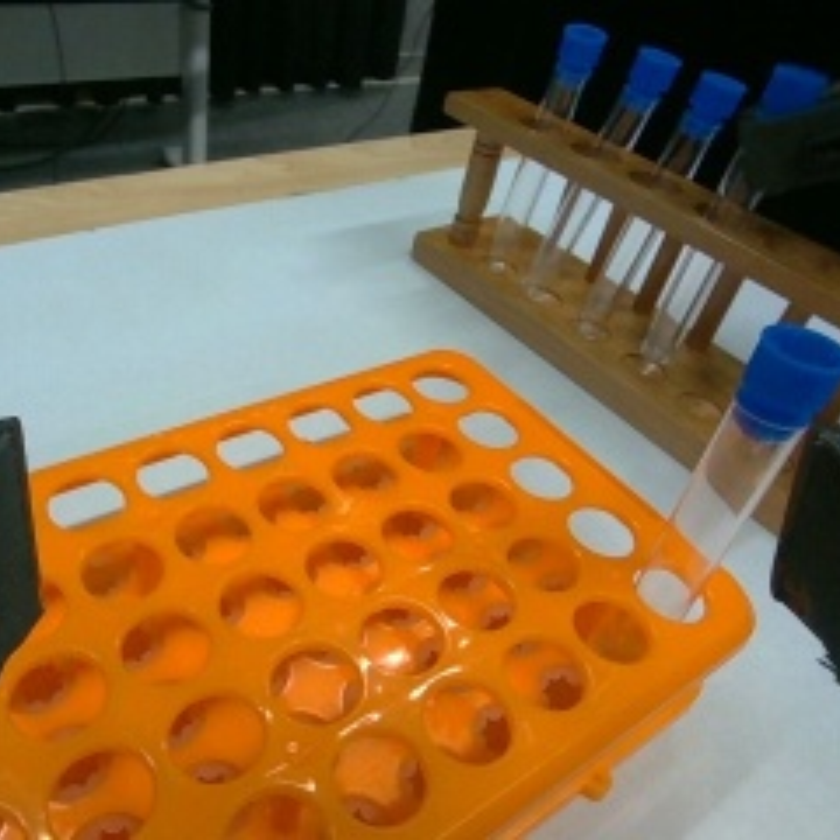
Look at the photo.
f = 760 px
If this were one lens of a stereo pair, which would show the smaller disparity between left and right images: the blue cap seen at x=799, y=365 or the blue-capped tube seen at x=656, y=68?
the blue-capped tube
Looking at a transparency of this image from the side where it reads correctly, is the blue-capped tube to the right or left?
right
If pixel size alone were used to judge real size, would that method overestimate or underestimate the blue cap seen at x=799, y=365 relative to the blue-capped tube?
overestimate
